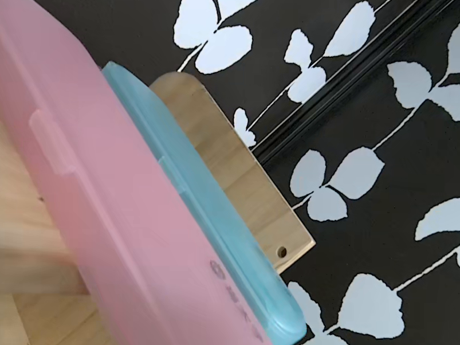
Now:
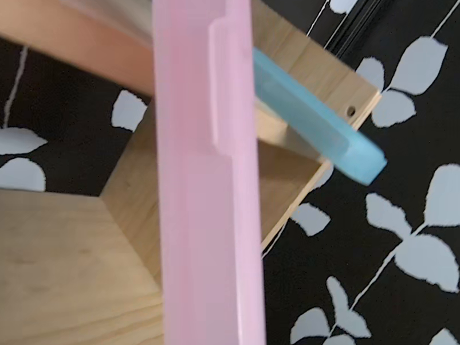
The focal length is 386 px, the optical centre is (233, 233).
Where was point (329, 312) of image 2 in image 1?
out of view
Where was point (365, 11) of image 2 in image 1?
[319, 106]
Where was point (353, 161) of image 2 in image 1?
[269, 339]
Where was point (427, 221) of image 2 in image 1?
[340, 323]
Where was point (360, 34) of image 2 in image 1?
[310, 125]
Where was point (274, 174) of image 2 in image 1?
hidden
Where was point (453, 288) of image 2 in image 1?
out of view
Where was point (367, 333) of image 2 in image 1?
out of view
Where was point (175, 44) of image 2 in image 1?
moved
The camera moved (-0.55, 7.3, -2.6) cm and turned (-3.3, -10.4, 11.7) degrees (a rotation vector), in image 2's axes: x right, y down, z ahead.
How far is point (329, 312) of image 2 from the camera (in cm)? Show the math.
Same point in image 1: out of view, so can't triangulate
Depth by eye ≈ 73.5 cm
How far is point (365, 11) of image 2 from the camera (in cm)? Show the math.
Same point in image 1: (319, 106)
Lens distortion: small, but non-square pixels can throw off triangulation
Depth by eye ≈ 70.0 cm
